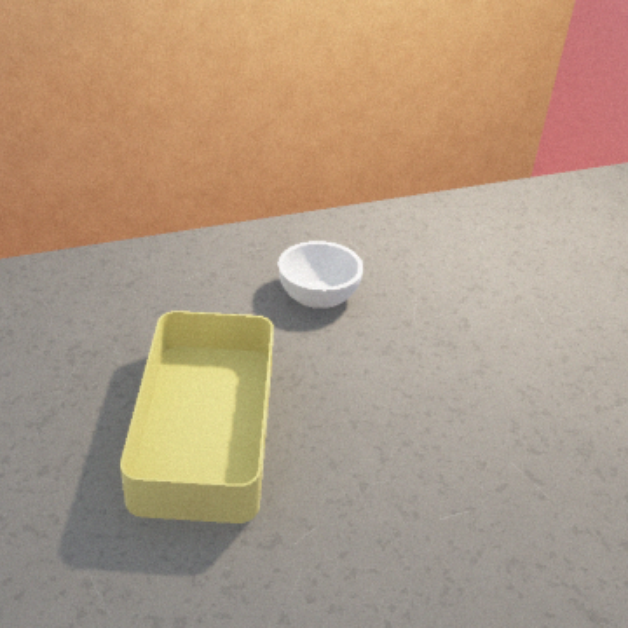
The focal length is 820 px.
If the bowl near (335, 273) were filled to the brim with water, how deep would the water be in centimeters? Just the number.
4
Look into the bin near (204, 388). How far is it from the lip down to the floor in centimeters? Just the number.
4
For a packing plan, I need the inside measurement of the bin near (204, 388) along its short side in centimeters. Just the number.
10
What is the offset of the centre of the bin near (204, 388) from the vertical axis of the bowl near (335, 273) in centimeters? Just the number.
22
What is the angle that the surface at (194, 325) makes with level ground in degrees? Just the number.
90
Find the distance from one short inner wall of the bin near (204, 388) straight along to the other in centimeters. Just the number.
20
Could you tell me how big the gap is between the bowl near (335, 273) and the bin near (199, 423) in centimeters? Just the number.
7
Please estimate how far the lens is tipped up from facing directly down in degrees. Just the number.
52
